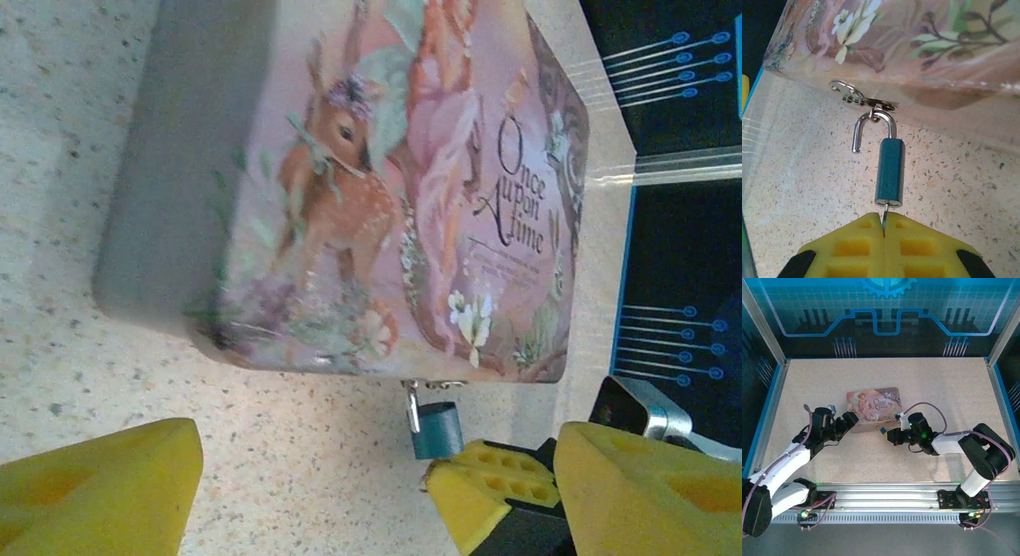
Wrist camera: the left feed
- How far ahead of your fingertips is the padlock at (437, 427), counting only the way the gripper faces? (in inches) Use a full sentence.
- The along-axis distance from the fingertips to the padlock at (437, 427) works out to 3.8 inches.
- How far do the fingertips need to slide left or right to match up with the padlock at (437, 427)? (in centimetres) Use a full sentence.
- The off-center distance of the padlock at (437, 427) from the gripper centerline is 2.9 centimetres to the right.
